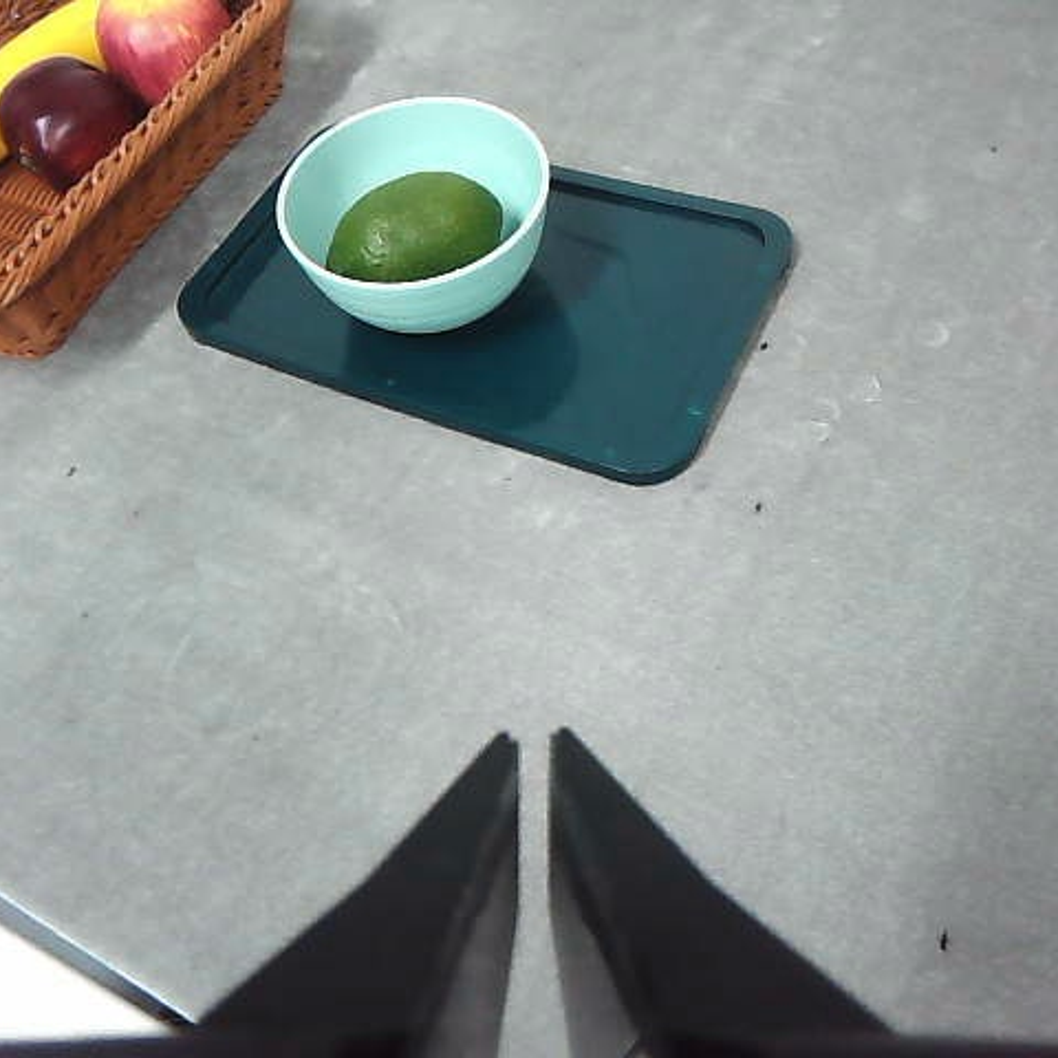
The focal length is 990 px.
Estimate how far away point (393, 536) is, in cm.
41.0
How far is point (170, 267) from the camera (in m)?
0.516
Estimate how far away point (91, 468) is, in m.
0.449
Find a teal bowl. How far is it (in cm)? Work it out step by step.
Pixel: (468, 276)
Opposite edges: (276, 216), (545, 216)
Size in pixels = 545 - 276 = 269 px
True size ≈ 11.4 cm
Distance = focal length * true size / size in pixels = 990 * 11.4 / 269 = 42.0 cm
